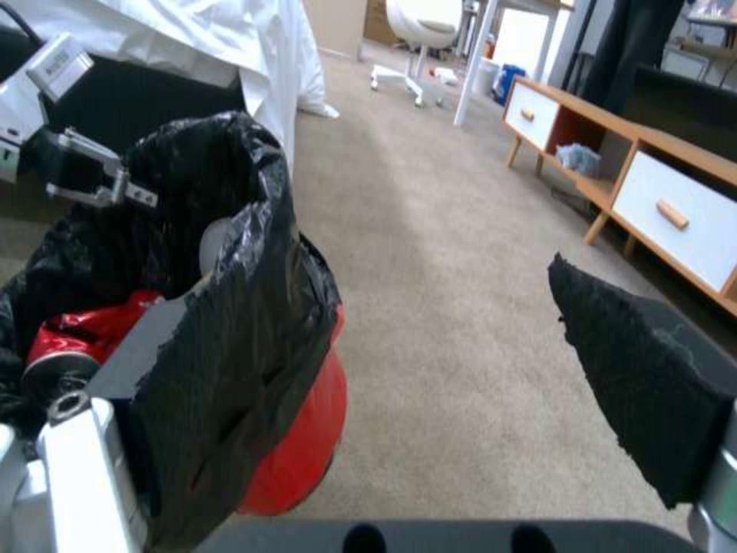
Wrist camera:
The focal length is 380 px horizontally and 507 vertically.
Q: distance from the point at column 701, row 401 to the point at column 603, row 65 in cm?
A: 263.4 centimeters
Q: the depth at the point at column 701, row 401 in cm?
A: 7.0 centimeters
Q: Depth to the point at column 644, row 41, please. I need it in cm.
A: 201.9 centimeters
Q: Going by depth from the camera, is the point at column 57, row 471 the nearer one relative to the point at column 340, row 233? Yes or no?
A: Yes
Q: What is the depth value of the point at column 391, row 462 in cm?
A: 63.3 centimeters
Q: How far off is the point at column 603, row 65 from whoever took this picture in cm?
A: 215.9 centimeters
